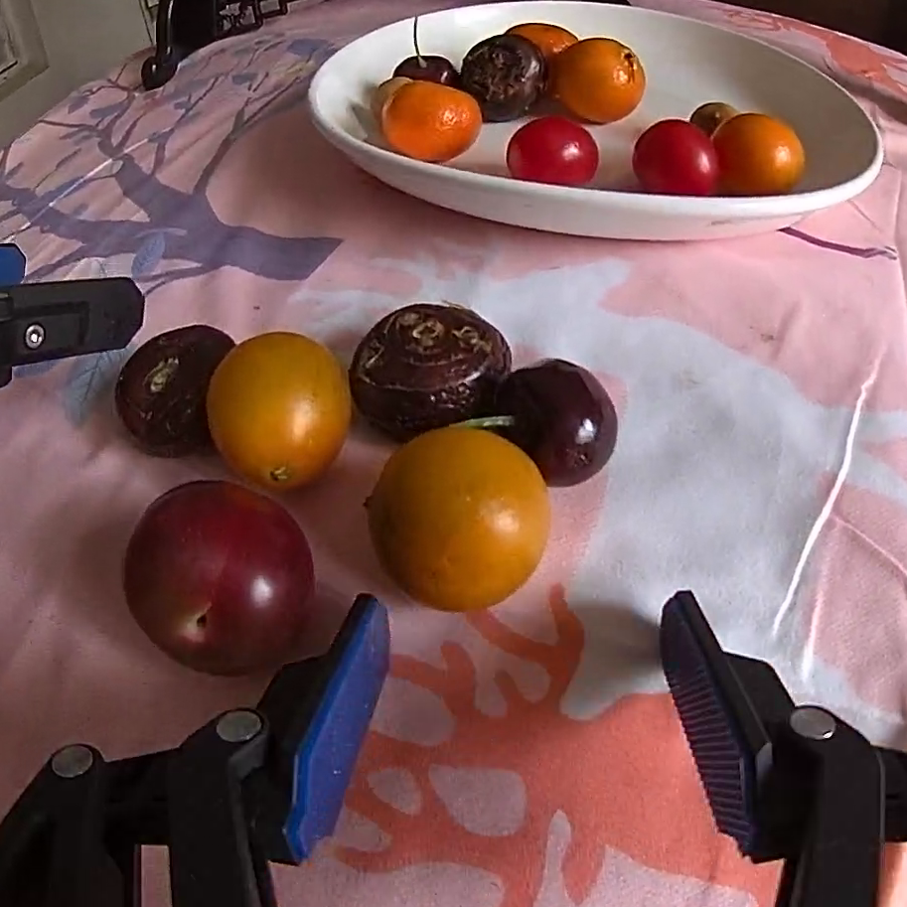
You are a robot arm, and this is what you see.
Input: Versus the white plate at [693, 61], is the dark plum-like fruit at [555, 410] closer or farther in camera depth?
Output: closer
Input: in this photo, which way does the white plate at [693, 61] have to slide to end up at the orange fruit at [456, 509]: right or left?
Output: left
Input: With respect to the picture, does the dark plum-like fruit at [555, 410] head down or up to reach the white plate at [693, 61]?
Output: up
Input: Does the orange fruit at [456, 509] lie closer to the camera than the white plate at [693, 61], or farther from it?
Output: closer
